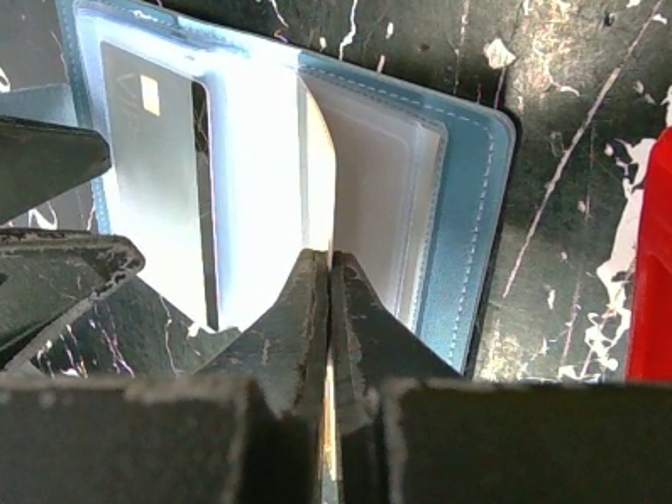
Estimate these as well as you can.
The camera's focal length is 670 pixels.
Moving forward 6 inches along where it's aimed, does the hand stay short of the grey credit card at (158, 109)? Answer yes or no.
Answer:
no
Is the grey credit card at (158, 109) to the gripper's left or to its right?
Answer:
left
